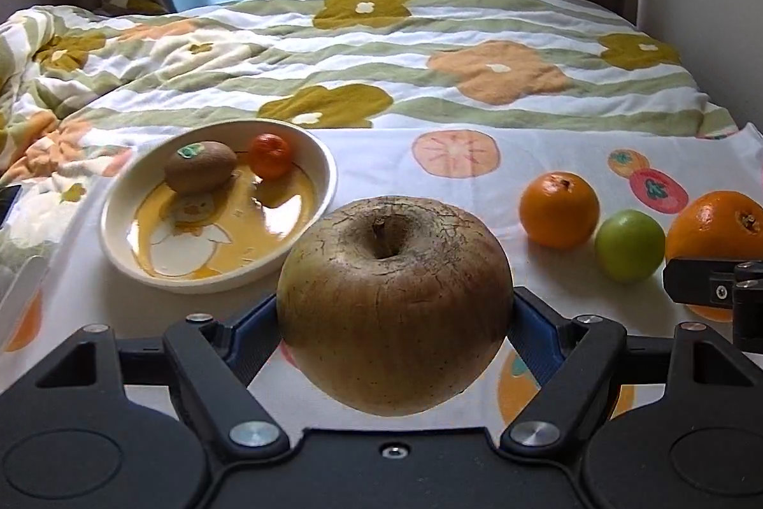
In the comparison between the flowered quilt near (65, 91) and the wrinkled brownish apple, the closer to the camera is the wrinkled brownish apple.
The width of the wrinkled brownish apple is 6.3 cm.
